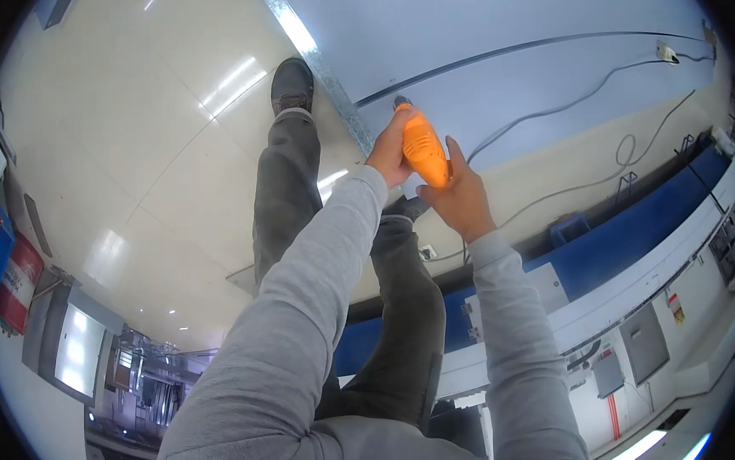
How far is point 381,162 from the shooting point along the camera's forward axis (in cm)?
40.0

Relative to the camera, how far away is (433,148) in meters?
0.38

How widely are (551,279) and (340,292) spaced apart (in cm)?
112.1

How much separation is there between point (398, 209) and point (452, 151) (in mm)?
530

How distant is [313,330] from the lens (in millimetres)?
246

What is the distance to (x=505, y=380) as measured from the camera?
10.79 inches

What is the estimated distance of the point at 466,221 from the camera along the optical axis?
361mm

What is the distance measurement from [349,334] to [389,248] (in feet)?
2.39

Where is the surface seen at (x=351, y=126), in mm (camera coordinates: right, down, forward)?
(-44, -289, 692)

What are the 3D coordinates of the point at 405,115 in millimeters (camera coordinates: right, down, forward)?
(62, -187, 394)

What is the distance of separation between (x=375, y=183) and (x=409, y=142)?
8.8 centimetres

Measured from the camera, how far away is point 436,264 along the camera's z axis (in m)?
1.22

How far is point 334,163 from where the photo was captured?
31.61 inches

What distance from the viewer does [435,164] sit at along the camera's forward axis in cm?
37.5

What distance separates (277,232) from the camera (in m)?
0.41

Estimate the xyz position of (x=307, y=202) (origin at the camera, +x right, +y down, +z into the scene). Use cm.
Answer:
(-11.6, -5.3, 49.6)

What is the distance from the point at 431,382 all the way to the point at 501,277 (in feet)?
1.03
